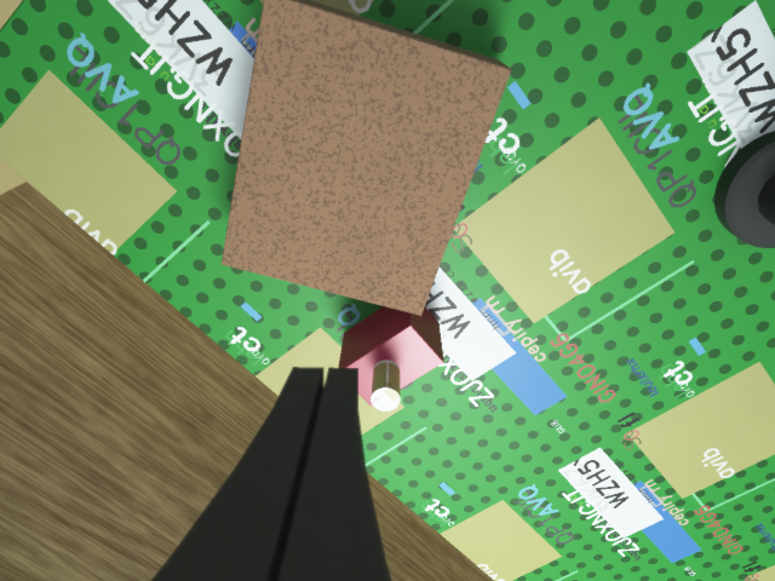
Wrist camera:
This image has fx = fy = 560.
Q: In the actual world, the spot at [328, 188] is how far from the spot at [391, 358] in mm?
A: 145
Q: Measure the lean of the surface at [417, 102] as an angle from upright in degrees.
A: 90
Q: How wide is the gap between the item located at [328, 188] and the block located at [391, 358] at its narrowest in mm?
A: 5
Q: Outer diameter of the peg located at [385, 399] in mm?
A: 22
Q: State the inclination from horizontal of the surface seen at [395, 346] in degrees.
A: 0
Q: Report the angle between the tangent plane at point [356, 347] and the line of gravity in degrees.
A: 0
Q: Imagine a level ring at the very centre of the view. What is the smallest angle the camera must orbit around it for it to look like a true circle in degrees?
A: 28
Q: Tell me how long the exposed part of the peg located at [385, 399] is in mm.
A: 36
